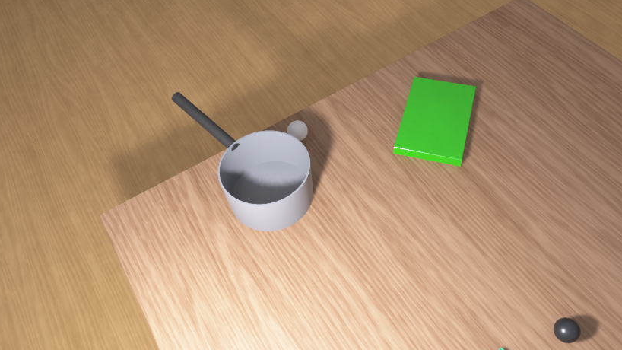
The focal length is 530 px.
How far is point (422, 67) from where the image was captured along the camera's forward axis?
1205 mm

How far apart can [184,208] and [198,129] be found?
979 millimetres

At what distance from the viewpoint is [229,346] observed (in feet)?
2.852

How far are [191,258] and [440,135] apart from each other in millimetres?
544

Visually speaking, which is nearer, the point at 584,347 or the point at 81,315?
the point at 584,347

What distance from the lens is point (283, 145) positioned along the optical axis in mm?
1032

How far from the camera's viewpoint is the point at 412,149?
1044 millimetres

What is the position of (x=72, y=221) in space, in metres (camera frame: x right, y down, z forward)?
(-0.804, 0.155, 1.782)

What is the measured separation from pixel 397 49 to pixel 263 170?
49.58 inches

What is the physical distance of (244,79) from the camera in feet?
6.912

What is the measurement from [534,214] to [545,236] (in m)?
0.047

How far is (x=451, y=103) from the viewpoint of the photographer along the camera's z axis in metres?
1.104

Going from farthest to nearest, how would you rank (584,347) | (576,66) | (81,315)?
(81,315) > (576,66) > (584,347)

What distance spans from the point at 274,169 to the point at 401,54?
1.229 m

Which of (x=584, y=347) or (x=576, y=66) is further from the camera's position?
(x=576, y=66)

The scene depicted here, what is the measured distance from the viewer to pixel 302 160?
1025 millimetres

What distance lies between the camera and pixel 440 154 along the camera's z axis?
1.030 metres

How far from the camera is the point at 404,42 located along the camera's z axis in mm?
2151

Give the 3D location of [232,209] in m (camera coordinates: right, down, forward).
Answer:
(-0.150, 0.066, 1.001)

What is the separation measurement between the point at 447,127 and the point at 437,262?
0.296m

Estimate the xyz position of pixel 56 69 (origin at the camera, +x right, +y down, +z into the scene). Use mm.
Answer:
(-1075, -445, 2238)

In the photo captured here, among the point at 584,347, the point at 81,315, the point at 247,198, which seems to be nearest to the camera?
the point at 584,347
